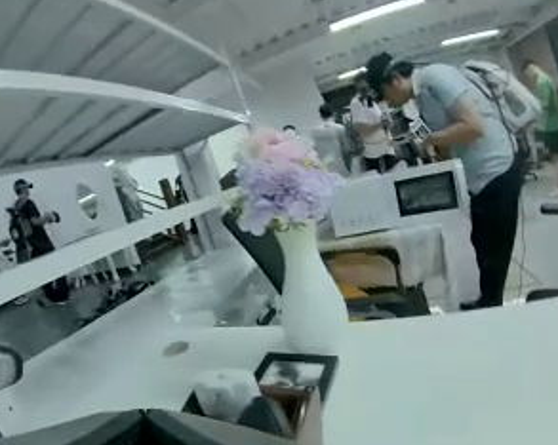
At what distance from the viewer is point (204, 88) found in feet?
14.113

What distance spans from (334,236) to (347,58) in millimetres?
4953

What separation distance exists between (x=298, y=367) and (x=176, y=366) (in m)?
0.228

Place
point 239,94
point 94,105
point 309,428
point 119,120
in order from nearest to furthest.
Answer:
point 309,428 → point 94,105 → point 119,120 → point 239,94

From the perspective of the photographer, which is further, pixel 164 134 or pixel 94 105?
pixel 164 134

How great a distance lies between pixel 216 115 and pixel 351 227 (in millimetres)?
861

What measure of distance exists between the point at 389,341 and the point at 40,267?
61.3 cm

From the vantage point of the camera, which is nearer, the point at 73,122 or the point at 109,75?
the point at 73,122

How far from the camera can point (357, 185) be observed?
146.3 centimetres

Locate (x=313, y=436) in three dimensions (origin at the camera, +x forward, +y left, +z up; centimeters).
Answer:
(20.0, -4.0, -16.0)

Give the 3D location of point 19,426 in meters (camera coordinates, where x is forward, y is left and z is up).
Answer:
(0.265, 0.395, -0.345)

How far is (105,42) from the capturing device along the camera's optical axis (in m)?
1.072

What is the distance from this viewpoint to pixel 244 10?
10.232 ft

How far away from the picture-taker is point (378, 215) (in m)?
1.460

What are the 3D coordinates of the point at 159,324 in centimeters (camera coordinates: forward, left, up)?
(94.6, 41.7, -37.3)

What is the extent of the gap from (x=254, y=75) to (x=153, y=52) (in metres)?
4.270

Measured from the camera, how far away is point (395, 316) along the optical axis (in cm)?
78.0

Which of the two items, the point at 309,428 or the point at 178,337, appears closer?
the point at 309,428

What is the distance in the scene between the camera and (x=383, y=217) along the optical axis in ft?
4.782

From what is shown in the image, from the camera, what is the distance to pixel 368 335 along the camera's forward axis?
0.481 metres

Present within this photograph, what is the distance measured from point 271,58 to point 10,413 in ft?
16.334

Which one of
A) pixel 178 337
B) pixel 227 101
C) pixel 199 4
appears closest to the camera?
pixel 178 337

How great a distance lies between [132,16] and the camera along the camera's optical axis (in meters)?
0.979
